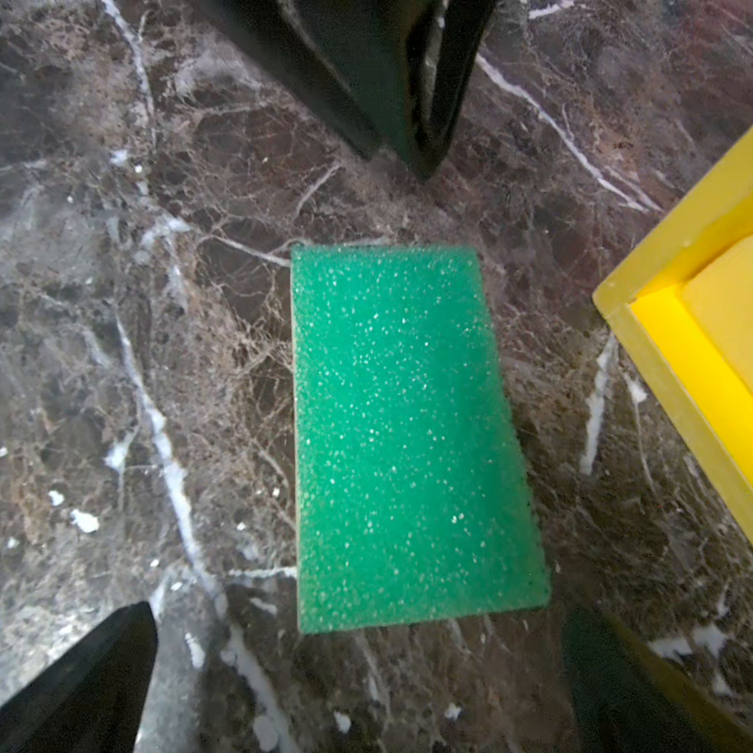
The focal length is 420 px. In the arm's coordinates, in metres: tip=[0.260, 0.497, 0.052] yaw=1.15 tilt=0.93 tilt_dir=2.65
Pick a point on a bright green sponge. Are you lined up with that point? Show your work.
Bright green sponge: at (403, 437)
Going straight down, the gripper lands at: (340, 626)
Offset right in the image ~ 0.021 m
Offset up in the image ~ 0.054 m
Image right, in the arm's axes = (cos(yaw), sin(yaw)) = (cos(1.15), sin(1.15)) = (0.408, 0.913)
Image up, in the arm's axes = (-sin(yaw), cos(yaw)) = (-0.913, 0.408)
Move = offset right * image right + offset up * image up = 0.021 * (0.408, 0.913) + 0.054 * (-0.913, 0.408) = (-0.041, 0.041) m
New position = tip + move = (0.260, 0.497) + (-0.041, 0.041) = (0.219, 0.538) m
Distance to move = sqrt((-0.041)**2 + 0.041**2) = 0.058 m
Lined up (within 0.02 m)? 0.058 >= 0.02, so no
